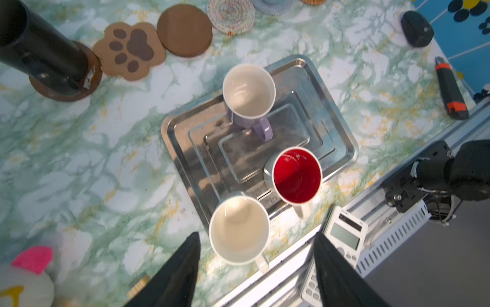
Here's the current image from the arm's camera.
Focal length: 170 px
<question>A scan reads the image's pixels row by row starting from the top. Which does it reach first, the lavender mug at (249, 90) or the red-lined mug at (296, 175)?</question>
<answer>the lavender mug</answer>
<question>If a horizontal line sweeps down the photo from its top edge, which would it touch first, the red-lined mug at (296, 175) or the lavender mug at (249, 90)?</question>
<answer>the lavender mug</answer>
